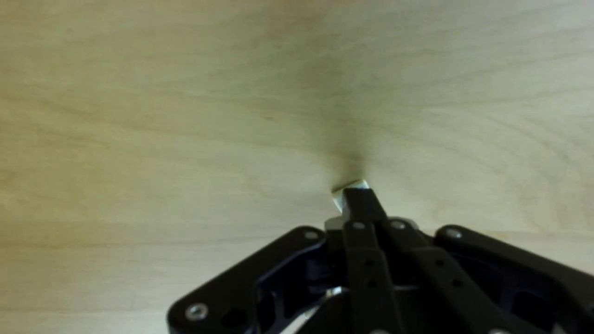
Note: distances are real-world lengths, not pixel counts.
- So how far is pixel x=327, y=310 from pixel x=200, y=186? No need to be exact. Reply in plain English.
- About 10 cm.
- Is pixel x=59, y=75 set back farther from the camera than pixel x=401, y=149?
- No.
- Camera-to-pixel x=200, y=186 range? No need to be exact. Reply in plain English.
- About 17 cm from the camera.
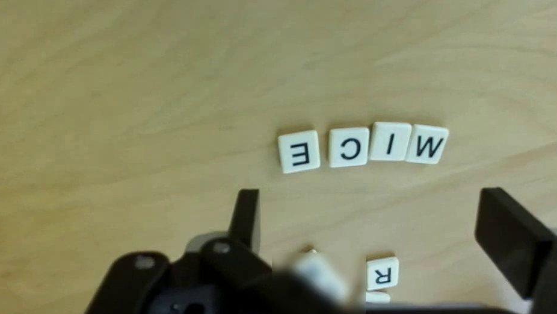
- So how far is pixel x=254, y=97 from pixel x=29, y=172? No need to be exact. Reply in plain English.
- About 10 cm.
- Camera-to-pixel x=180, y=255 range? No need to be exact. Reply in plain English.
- About 23 cm from the camera.
